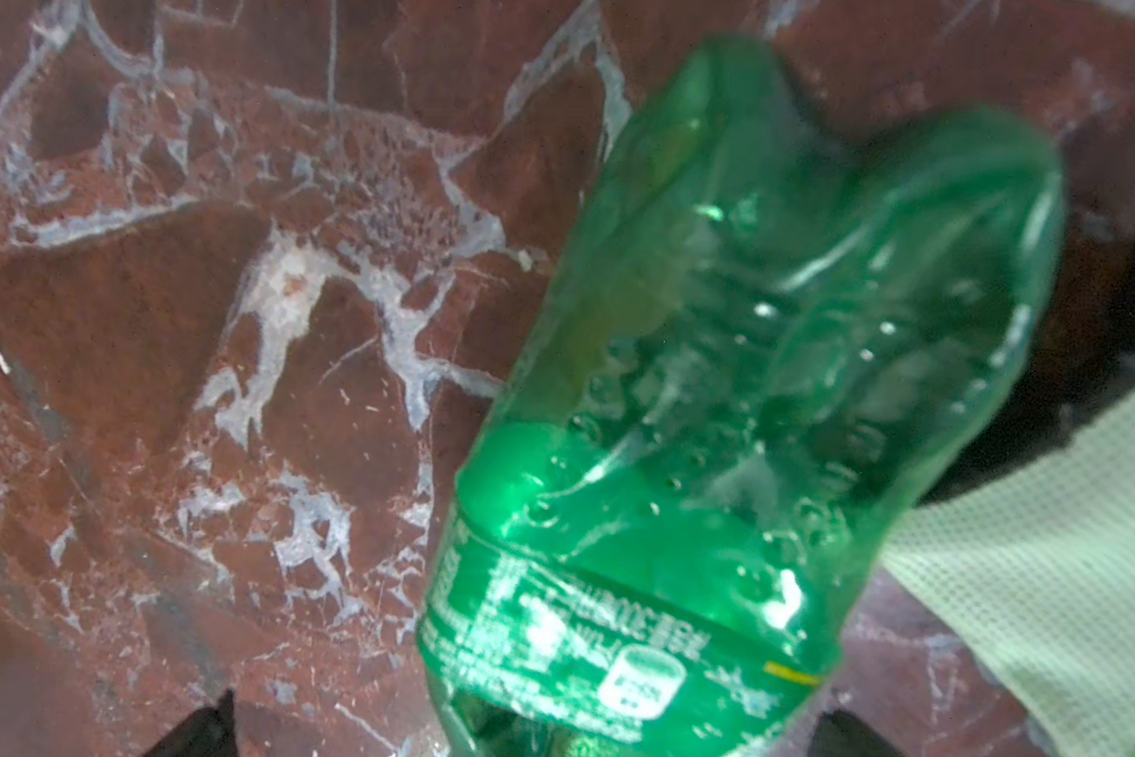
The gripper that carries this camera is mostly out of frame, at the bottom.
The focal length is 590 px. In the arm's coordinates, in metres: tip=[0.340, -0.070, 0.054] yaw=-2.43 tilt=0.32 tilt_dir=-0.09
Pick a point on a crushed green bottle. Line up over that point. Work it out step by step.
Crushed green bottle: at (625, 474)
Spot straight below the gripper: (513, 715)
Error right in the image: about 0.017 m
Error up in the image: about 0.041 m
Image right, in the arm's axes = (cos(yaw), sin(yaw)) = (cos(-2.43), sin(-2.43)) = (-0.757, -0.653)
Image up, in the arm's axes = (-sin(yaw), cos(yaw)) = (0.653, -0.757)
Move = error right * image right + error up * image up = 0.017 * (-0.757, -0.653) + 0.041 * (0.653, -0.757) = (0.014, -0.042) m
Target = tip + move = (0.340, -0.070) + (0.014, -0.042) = (0.354, -0.112) m
Distance to move = sqrt(0.014^2 + (-0.042)^2) = 0.044 m
Lined up already (within 0.02 m)? 0.044 >= 0.02, so no
